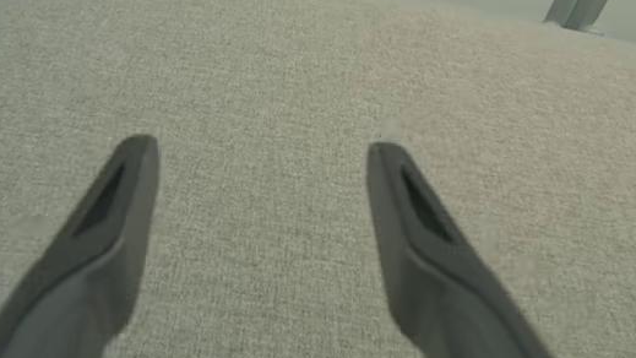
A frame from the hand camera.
i need the depth for the surface at (28, 157)
Report lengths in millimetres. 231
The surface at (233, 261) nearer to the lens than the surface at (92, 108)? Yes or no? yes
what depth is the surface at (270, 190) at
Report lengths in millimetres. 249
Does the surface at (300, 271) lie farther from the camera than the surface at (99, 264)? Yes or no? yes
Next, the distance between the surface at (233, 261) and the surface at (99, 264). Report lengths in millimetres. 142
How far into the scene is the surface at (180, 191), counting from the camera (millimetres)? 237
